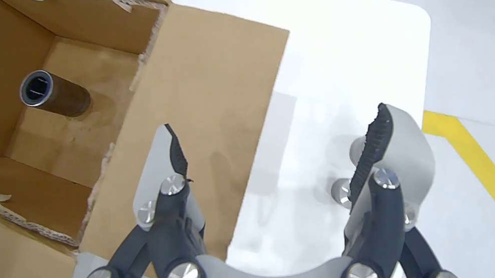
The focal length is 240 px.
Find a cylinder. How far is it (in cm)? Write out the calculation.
Location: (54, 95)
Opposite edges: (48, 111), (62, 78)
Apparent span = √((62 - 48)² + (111 - 78)²) = 36 px
True span ≈ 5.0 cm
Depth = focal length · true span / apparent span = 240 · 5.0 / 36 = 33.3 cm
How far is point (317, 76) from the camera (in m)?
0.380
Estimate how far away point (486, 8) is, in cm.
106.3
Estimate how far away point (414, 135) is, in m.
0.091
